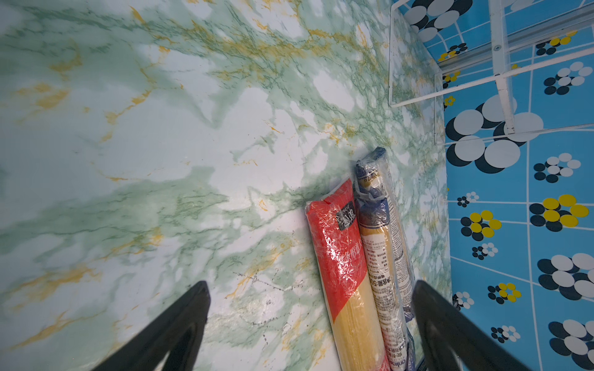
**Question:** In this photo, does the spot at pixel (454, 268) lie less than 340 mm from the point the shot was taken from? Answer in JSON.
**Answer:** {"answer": false}

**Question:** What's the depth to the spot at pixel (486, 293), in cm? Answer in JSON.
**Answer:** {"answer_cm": 62}

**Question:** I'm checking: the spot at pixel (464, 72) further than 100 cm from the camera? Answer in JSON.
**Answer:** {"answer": false}

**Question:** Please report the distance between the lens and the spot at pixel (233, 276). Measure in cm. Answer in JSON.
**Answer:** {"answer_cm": 18}

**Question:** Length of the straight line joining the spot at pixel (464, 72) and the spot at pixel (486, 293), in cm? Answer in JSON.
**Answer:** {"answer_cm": 65}

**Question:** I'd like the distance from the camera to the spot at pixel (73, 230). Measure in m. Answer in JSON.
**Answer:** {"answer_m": 0.11}

